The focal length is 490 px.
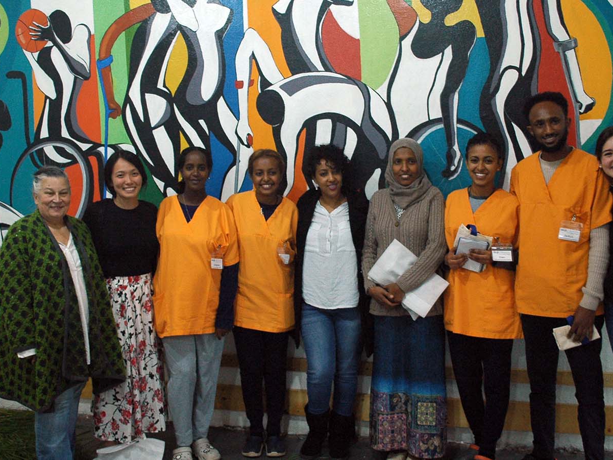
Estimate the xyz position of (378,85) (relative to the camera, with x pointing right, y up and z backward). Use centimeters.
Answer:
(46, 92, -310)

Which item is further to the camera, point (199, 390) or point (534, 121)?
point (199, 390)

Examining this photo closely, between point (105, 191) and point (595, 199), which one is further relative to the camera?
point (105, 191)

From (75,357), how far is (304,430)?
1.54m

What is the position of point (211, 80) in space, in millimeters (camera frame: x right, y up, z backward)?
(-644, 1016, -3408)

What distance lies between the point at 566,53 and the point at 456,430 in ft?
7.84

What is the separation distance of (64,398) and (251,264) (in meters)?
1.12

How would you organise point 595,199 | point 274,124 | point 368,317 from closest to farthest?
point 595,199, point 368,317, point 274,124

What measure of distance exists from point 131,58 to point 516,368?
3299 mm

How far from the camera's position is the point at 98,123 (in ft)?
12.0

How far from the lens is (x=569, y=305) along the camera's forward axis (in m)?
2.24

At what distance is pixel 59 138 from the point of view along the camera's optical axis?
12.3 feet

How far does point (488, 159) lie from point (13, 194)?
3.45 m

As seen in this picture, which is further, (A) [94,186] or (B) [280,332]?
(A) [94,186]

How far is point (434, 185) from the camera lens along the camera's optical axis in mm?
3060

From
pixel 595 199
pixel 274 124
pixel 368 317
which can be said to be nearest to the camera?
pixel 595 199

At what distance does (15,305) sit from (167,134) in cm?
159

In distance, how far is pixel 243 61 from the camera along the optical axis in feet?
11.0

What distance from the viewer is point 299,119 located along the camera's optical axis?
10.7ft

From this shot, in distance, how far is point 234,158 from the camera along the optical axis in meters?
3.40

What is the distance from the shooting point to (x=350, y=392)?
2819 mm

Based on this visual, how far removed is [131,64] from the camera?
3.57 metres

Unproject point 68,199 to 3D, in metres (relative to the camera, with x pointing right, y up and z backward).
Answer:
(-1.20, 0.15, -2.58)
